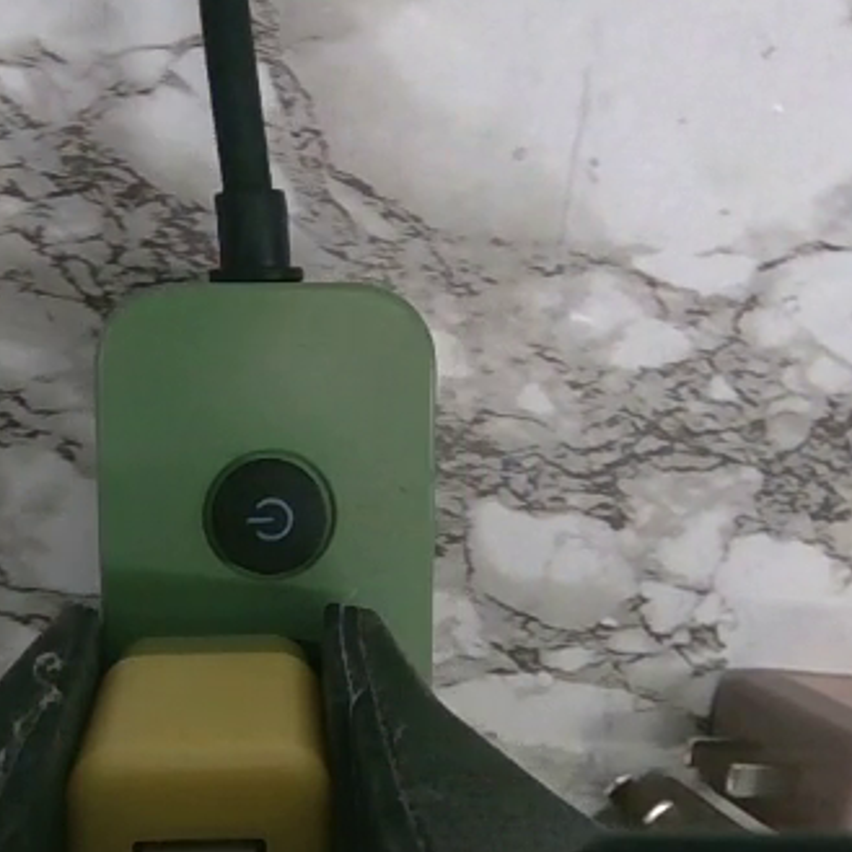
Suppose you trimmed away the left half of the picture. Would most of the green power strip remain?
no

One statement says the green power strip is right of the image centre; another says it is left. Which should be accepted, the second or the first?
the second

